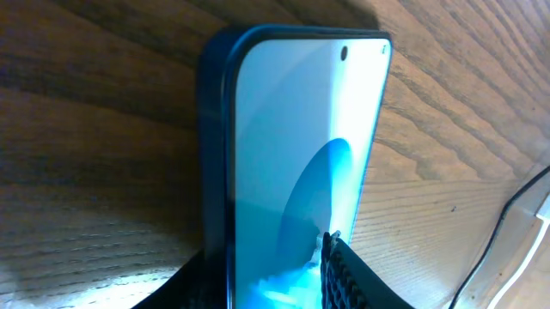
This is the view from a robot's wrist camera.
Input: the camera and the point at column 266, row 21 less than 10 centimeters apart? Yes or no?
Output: yes
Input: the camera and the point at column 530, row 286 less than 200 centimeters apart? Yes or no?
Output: yes
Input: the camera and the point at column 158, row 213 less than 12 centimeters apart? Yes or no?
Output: yes
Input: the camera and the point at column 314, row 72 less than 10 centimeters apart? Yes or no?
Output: yes
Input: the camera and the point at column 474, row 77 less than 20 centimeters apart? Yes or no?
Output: yes
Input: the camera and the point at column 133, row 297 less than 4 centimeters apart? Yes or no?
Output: no
